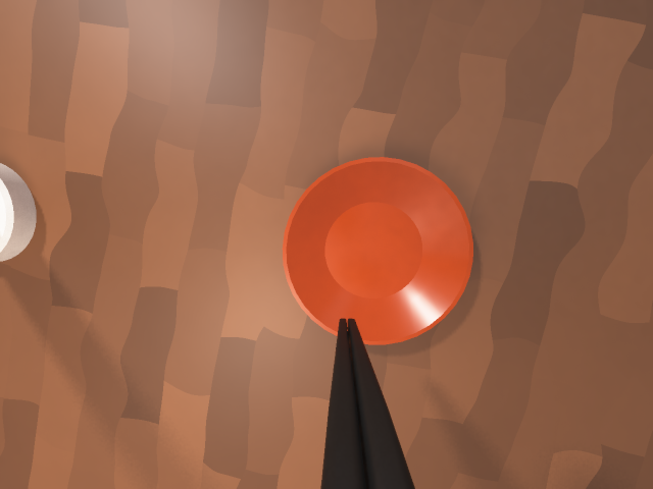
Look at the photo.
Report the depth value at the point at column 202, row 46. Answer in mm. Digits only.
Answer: 225
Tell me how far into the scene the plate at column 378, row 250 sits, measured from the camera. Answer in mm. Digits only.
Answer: 229
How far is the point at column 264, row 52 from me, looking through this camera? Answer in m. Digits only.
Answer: 0.223
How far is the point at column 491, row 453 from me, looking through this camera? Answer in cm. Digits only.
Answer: 24.5
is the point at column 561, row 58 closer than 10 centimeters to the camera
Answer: Nope.
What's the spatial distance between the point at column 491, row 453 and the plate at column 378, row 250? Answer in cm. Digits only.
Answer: 20.5
